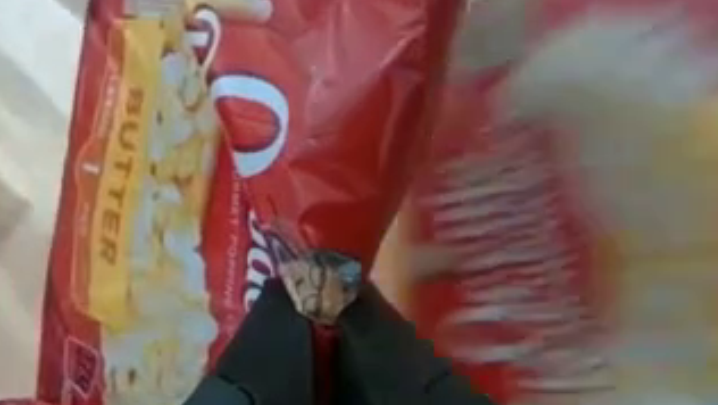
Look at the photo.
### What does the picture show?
A dark two-fingered gripper is in front of a red package of butter popcorn, with another red package blurred on the right.

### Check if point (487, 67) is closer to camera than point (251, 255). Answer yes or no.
no

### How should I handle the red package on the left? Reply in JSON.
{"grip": "gentle pinch on an edge or fold", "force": "light but firm", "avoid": "tearing the wrapper or crushing the contents"}

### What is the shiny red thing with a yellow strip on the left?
A package of butter popcorn

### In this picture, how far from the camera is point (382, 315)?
0.094 m

